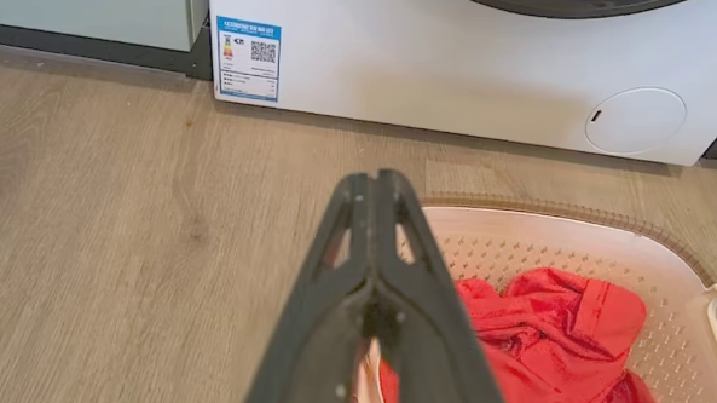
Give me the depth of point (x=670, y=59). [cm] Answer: I'd estimate 59.4 cm.
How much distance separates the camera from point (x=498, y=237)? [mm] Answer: 519 mm, roughly.
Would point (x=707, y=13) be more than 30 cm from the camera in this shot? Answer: yes
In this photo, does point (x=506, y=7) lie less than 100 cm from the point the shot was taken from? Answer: yes
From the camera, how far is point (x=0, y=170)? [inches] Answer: Looks like 25.4 in.
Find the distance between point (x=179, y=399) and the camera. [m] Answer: The depth is 0.522 m.
